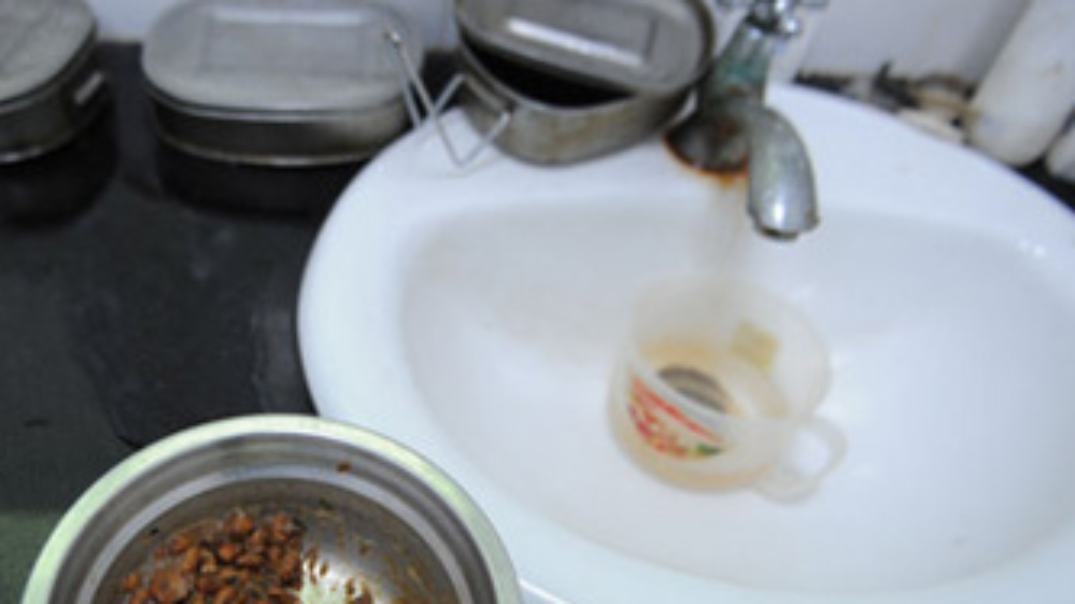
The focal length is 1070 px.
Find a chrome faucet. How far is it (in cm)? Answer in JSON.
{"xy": [747, 114], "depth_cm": 58.7}
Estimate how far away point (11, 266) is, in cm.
60.5
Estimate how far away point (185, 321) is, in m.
0.591
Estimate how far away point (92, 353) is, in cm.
57.5
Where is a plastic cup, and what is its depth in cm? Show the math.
Pixel: (724, 392)
Edges: (631, 321), (828, 469)
Apparent size = √((828 − 631)² + (469 − 321)²) = 246 px
True size ≈ 15.5 cm
Distance from the camera = focal length × true size / apparent size = 1070 × 15.5 / 246 = 67.4 cm
